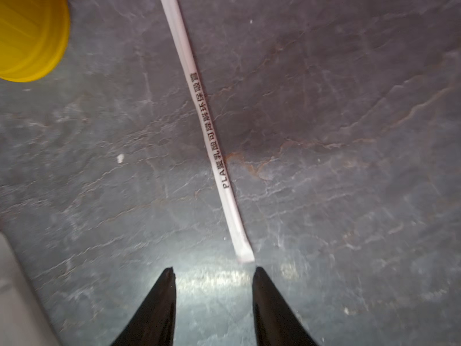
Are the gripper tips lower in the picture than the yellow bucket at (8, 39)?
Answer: Yes
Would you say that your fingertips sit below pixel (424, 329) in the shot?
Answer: No
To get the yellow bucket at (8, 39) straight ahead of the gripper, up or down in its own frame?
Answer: Up
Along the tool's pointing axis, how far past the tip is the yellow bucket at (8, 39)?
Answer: 8.8 centimeters
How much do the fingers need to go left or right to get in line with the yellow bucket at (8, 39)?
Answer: Left 13.8 centimeters
